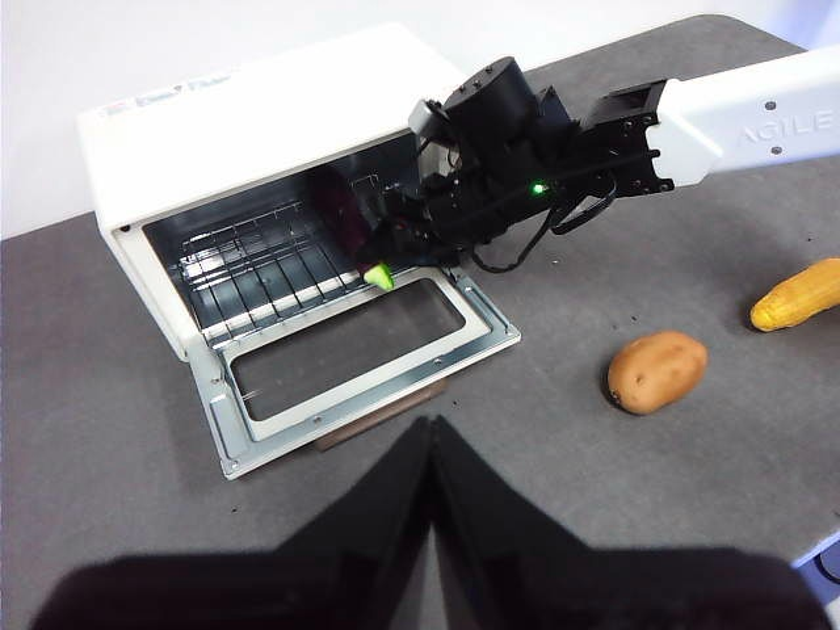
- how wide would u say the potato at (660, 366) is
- Approx. 2.4in
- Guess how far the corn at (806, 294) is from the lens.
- Approx. 22.9in
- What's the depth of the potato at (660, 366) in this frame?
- Approx. 20.4in
